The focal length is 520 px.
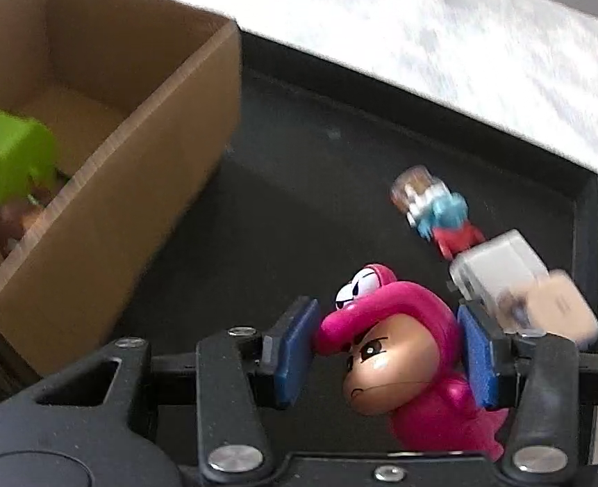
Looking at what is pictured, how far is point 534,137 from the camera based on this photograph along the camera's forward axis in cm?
40.6

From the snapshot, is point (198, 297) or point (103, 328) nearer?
point (103, 328)

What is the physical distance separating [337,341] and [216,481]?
0.230 feet

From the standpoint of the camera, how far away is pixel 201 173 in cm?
27.4

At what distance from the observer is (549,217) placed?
336mm

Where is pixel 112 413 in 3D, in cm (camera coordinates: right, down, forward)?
(-2.9, 2.6, 7.2)

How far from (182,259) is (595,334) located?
0.222m

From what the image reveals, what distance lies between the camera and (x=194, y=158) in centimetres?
25.9

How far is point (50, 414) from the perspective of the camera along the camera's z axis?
0.221 ft

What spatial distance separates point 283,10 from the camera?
0.488 metres

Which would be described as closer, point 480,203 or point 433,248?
point 433,248

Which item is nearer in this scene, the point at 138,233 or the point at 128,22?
the point at 138,233

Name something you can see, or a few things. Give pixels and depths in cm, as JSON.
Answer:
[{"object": "black tray", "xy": [584, 200], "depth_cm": 33.1}, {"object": "white plug adapter", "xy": [496, 266], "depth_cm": 27.8}, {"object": "small blue-and-red figurine", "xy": [438, 207], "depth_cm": 29.7}, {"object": "beige block-shaped toy", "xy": [559, 307], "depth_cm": 23.9}, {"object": "pink figurine", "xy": [410, 346], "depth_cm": 11.6}]

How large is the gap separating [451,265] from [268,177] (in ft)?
0.410

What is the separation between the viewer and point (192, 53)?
28.0cm

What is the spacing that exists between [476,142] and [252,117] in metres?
0.162

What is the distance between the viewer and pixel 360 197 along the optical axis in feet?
1.061

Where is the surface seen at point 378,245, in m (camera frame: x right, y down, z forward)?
(0.047, 0.001, 0.301)
